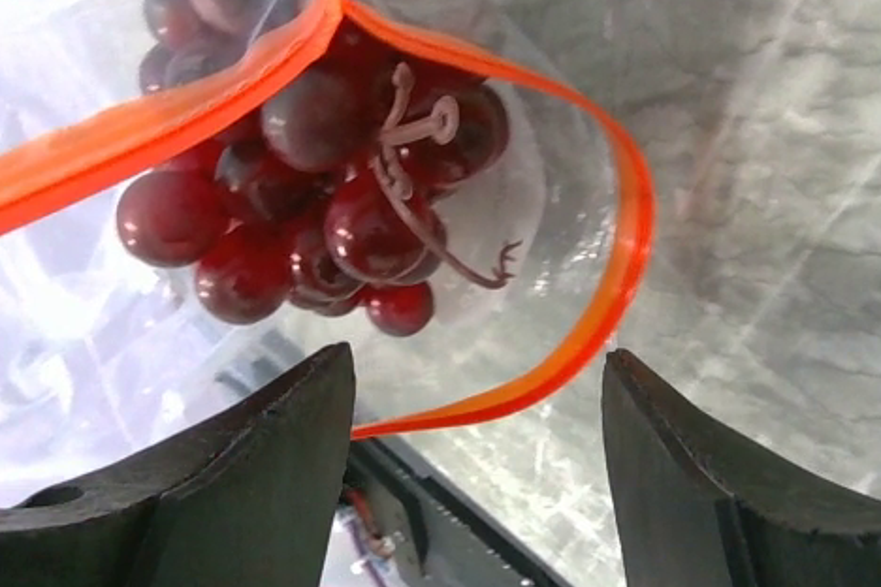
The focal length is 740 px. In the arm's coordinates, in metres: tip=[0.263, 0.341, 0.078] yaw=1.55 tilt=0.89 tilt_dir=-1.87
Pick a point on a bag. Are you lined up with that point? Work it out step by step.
Bag: pixel (245, 140)
Going straight down, the gripper lands at: (678, 244)
Offset right in the image ≈ -0.055 m
Offset up in the image ≈ 0.035 m
Image right, in the arm's axes = (cos(yaw), sin(yaw)) = (cos(1.55), sin(1.55)) = (0.021, 1.000)
Image up, in the arm's axes = (-sin(yaw), cos(yaw)) = (-1.000, 0.021)
Move = offset right · image right + offset up · image up = -0.055 · (0.021, 1.000) + 0.035 · (-1.000, 0.021) = (-0.036, -0.054) m
Goal = tip + move = (0.263, 0.341) + (-0.036, -0.054) = (0.227, 0.287) m
Distance to move = √((-0.036)² + (-0.054)²) = 0.065 m
Lined up (within 0.02 m)? 0.065 ≥ 0.02, so no
